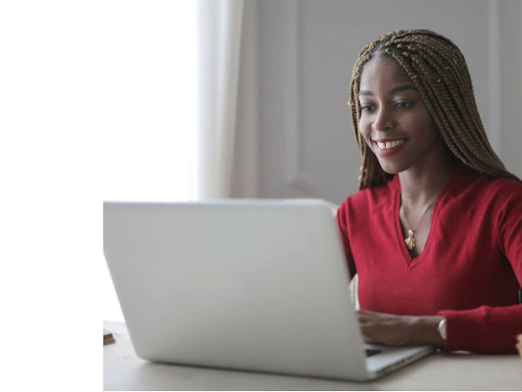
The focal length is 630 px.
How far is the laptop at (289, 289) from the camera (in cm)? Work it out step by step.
Endpoints: (134, 350), (435, 350)
Real span ≈ 36.1 cm
Span in pixels = 435 − 134 = 301 px
Depth = focal length × real span ÷ span in pixels = 630 × 36.1 ÷ 301 = 75.6 cm
